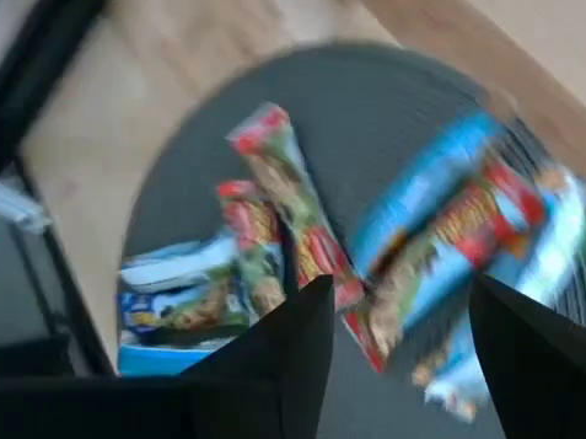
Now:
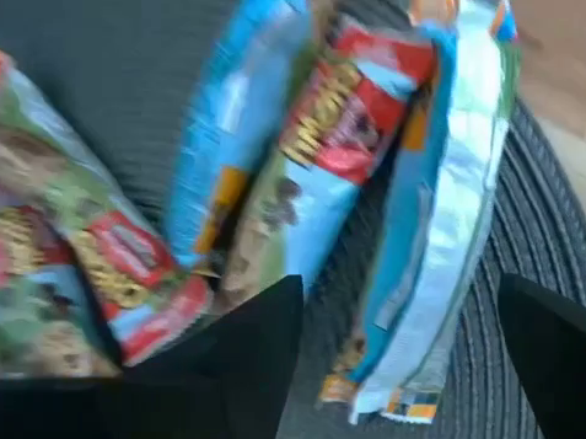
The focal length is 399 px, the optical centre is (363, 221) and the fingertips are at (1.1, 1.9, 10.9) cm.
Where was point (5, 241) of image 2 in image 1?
[256, 222]
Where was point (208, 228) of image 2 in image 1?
[377, 259]
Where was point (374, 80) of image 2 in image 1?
[502, 210]
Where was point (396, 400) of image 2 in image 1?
[454, 393]
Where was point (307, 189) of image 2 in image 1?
[445, 260]
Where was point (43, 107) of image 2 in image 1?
[295, 146]
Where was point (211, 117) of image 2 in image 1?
[400, 196]
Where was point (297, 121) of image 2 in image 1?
[449, 216]
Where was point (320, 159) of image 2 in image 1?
[456, 244]
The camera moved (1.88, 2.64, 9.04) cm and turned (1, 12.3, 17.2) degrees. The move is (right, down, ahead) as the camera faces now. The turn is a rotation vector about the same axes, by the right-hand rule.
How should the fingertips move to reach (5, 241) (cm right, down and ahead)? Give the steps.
Same point in image 1: (256, 222)
Lens distortion: small
Corrected for the turn = (256, 222) rotated by (-1, -12.3, -17.2) degrees = (165, 277)
Shift in x = 165 - 5 = 160 px
Pixels from centre = 165 - 363 = -198 px
Depth = (focal length · move right - pixels from centre · move ahead) / shift = (399 · 1.88 - (-198) · 9.04) / 160 = (750.12 - (-1789.92)) / 160 = 2540.04 / 160 = 15.9 cm
Right of the camera ≈ -14.5 cm
Down from the camera ≈ 0.8 cm
Offset = (right, down, depth) - fingertips = (-14.5, 0.8, 15.9) - (1.1, 1.9, 10.9) = (-15.6, -1.1, 5.0) cm
If I closed now, would that point be between the fingertips? no
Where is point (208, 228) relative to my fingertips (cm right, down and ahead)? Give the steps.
Same point in image 1: (377, 259)
Lens distortion: small
Corrected for the turn = (377, 259) rotated by (-1, -12.3, -17.2) degrees = (304, 273)
Shift in x = 304 - 208 = 96 px
Pixels from centre = 304 - 363 = -59 px
Depth = (focal length · move right - pixels from centre · move ahead) / shift = (399 · 1.88 - (-59) · 9.04) / 96 = (750.12 - (-533.36)) / 96 = 1283.48 / 96 = 13.4 cm
Right of the camera = (x - centre x) · depth / focal length = (208 - 363) · 13.4 / 399 = -5.2 cm
Down from the camera = (y - centre y) · depth / focal length = (228 - 221) · 13.4 / 399 = 0.2 cm
Offset = (right, down, depth) - fingertips = (-5.2, 0.2, 13.4) - (1.1, 1.9, 10.9) = (-6.3, -1.7, 2.5) cm
If I closed now, would that point be between the fingertips? no
